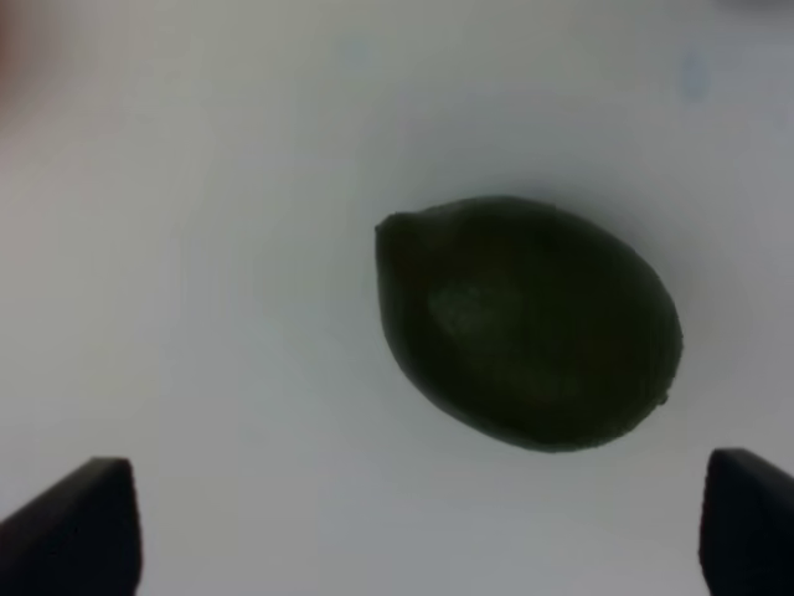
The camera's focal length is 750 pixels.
L/R offset to the green fruit near x=527, y=323	2.9 cm to the right
the green fruit near x=527, y=323 observed depth	17.6 cm
